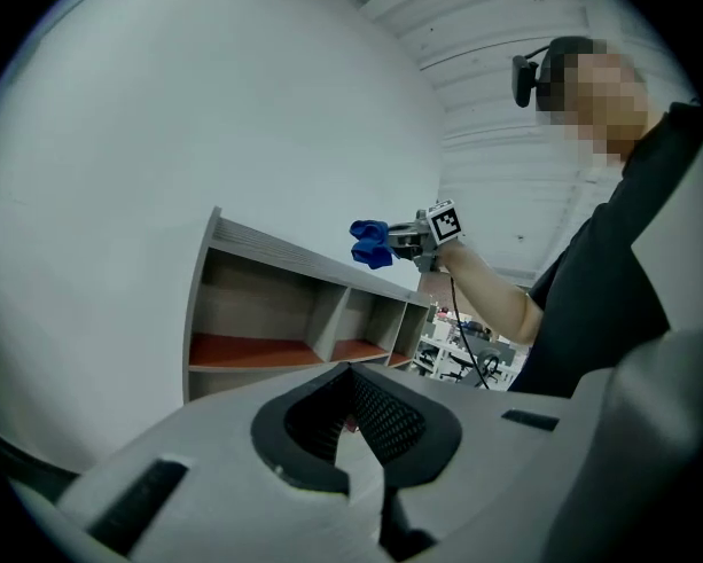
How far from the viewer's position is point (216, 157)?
0.28m

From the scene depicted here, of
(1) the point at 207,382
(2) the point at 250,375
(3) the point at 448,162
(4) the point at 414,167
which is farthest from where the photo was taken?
(3) the point at 448,162

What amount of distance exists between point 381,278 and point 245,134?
666 millimetres

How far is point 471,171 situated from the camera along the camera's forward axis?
1.63 m

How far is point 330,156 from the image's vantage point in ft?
1.54

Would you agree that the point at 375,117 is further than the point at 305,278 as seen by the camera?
Yes

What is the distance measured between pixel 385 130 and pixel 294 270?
759 millimetres

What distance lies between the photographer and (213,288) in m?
0.33

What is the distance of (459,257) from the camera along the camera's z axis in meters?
0.34

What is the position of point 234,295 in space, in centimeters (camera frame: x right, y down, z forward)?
(-27.8, 3.4, 36.5)

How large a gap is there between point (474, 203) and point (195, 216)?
310.9cm

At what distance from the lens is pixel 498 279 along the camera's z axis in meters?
0.32

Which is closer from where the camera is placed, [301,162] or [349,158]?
[301,162]

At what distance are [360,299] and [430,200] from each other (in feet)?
2.59

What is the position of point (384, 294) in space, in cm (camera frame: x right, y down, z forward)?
(10.3, 3.9, 53.2)

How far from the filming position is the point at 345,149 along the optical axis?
50.1 cm

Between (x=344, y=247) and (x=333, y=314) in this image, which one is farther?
(x=344, y=247)

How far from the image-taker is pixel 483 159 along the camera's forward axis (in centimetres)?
138.3

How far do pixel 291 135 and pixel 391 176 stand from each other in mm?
456

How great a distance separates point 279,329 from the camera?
0.46m

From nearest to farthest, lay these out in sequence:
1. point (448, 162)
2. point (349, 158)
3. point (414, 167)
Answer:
point (349, 158), point (414, 167), point (448, 162)

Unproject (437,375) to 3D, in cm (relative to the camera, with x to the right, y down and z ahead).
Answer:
(165.7, 181.7, 292.3)

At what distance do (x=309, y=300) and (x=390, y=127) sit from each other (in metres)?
0.84
